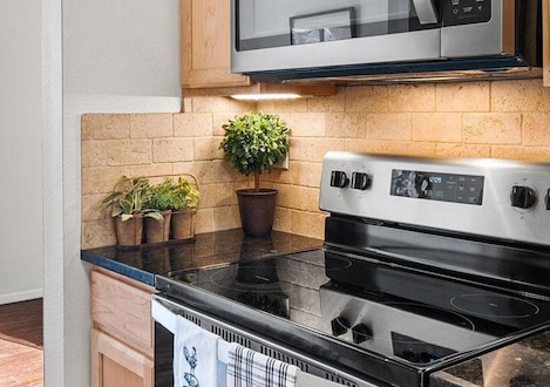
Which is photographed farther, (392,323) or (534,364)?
(392,323)

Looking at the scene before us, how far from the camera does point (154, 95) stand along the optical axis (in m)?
2.15

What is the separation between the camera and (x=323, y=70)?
173cm

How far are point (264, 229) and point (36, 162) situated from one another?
325cm

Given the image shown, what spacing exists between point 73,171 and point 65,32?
16.1 inches

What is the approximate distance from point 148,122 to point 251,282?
2.34 feet

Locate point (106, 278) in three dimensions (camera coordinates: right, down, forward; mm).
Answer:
(-486, 242, 1977)

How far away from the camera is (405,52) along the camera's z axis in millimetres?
1475

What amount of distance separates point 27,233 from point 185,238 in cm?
325

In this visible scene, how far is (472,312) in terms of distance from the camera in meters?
1.47

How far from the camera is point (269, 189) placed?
2.37m

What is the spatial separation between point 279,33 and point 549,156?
701 mm

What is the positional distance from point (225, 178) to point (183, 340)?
83 cm

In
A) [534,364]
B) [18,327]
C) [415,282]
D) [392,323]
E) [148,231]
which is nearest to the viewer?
[534,364]

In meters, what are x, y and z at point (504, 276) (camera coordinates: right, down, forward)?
(0.52, 0.18, 1.66)

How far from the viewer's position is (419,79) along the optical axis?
1.82 meters

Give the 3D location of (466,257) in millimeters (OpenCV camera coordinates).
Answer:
(454, 149, 1740)

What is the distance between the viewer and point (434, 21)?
55.4 inches

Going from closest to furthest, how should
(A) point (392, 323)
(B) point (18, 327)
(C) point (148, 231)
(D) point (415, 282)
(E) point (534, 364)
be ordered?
(E) point (534, 364) < (A) point (392, 323) < (D) point (415, 282) < (C) point (148, 231) < (B) point (18, 327)

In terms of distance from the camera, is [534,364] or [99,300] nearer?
[534,364]

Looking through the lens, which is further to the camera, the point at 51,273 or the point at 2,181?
the point at 2,181

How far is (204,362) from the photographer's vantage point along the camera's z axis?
1.54 meters

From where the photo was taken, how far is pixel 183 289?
5.39 ft
